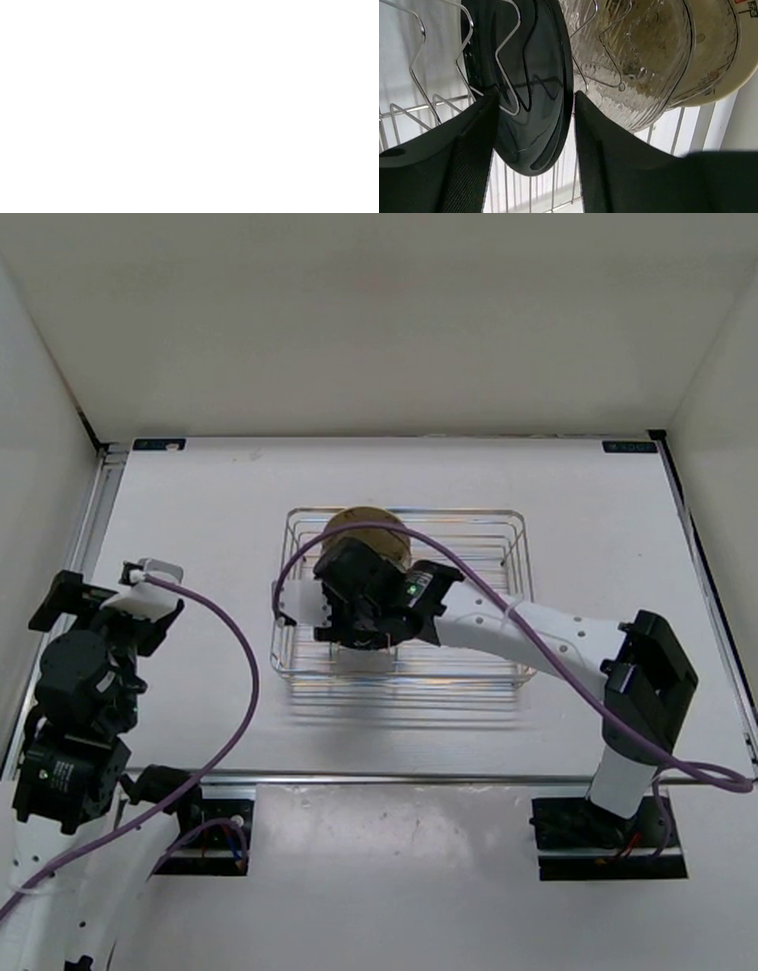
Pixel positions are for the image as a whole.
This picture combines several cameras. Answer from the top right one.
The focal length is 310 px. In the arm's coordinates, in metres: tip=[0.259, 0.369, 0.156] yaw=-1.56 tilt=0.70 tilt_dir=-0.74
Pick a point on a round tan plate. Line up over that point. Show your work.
Round tan plate: pixel (752, 53)
Going straight down, the gripper lands at: (482, 45)
Gap right in the picture ≈ 0.183 m
Gap up in the picture ≈ -0.009 m
Picture right, in the arm's axes = (cos(yaw), sin(yaw)) = (cos(-1.56), sin(-1.56)) = (0.011, -1.000)
Picture up, in the arm's axes = (-sin(yaw), cos(yaw)) = (1.000, 0.011)
Move = gap right × picture right + gap up × picture up = 0.183 × (0.011, -1.000) + (-0.009) × (1.000, 0.011) = (-0.007, -0.183) m
Target = tip + move = (0.259, 0.369) + (-0.007, -0.183) = (0.252, 0.186) m
Length of the move = √((-0.007)² + (-0.183)²) = 0.183 m
Already lined up (within 0.02 m)? 0.183 ≥ 0.02, so no
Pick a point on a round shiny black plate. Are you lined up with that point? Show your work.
Round shiny black plate: pixel (521, 26)
Going straight down, the gripper lands at: (482, 45)
Gap right in the picture ≈ 0.009 m
Gap up in the picture ≈ 0.025 m
Picture right, in the arm's axes = (cos(yaw), sin(yaw)) = (cos(-1.56), sin(-1.56)) = (0.011, -1.000)
Picture up, in the arm's axes = (-sin(yaw), cos(yaw)) = (1.000, 0.011)
Move = gap right × picture right + gap up × picture up = 0.009 × (0.011, -1.000) + 0.025 × (1.000, 0.011) = (0.025, -0.009) m
Target = tip + move = (0.259, 0.369) + (0.025, -0.009) = (0.284, 0.360) m
Length of the move = √(0.025² + (-0.009)²) = 0.027 m
Lined up (within 0.02 m)? 0.027 ≥ 0.02, so no
